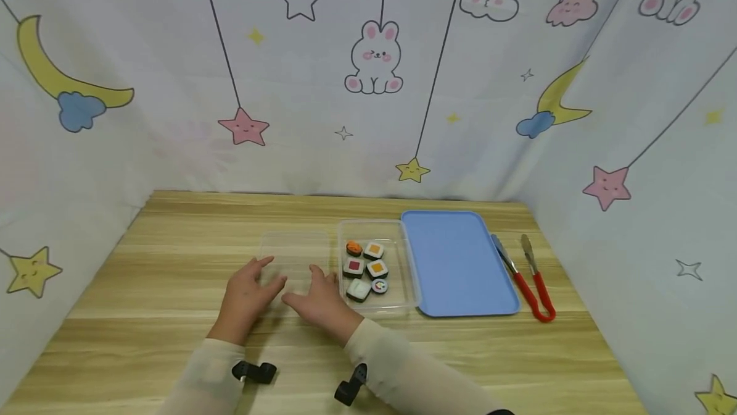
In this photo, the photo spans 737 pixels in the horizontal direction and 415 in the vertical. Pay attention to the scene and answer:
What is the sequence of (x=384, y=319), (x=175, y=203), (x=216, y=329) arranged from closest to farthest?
(x=216, y=329) → (x=384, y=319) → (x=175, y=203)

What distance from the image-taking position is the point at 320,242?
68.1cm

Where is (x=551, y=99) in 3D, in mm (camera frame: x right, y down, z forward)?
(394, -257, 637)

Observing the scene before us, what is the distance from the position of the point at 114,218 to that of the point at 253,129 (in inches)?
14.57

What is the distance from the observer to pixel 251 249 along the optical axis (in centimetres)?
65.2

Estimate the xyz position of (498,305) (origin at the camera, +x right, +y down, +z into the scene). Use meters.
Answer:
(0.266, 0.222, 0.612)

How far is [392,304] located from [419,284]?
7.1 cm

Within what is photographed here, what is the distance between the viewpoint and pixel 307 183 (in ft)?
2.568

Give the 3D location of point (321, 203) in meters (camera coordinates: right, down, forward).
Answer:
(-0.123, -0.012, 0.786)

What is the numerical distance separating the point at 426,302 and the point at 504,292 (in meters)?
0.172

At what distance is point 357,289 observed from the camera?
0.597 metres

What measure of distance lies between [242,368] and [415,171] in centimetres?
57.3

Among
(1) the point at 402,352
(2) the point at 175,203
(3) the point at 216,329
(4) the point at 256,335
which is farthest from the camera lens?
(2) the point at 175,203

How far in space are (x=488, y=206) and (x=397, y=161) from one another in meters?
0.307

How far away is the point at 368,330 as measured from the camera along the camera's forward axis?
0.441 m

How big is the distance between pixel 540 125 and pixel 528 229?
29.5 centimetres

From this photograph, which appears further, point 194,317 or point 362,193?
point 362,193

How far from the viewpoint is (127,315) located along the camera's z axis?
1.780 feet

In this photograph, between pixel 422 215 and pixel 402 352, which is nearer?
pixel 402 352

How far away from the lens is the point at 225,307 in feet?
1.642

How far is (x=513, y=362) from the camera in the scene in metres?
0.543

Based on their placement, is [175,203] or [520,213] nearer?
[175,203]

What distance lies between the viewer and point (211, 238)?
66.1 centimetres
